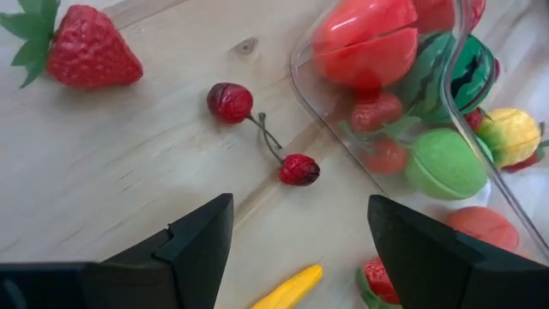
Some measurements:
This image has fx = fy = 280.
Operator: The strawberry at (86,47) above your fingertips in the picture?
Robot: yes
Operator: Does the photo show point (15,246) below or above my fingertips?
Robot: below
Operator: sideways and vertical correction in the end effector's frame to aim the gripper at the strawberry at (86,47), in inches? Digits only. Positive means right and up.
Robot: (-3.2, 2.3)
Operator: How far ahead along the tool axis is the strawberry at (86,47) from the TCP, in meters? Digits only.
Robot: 0.013
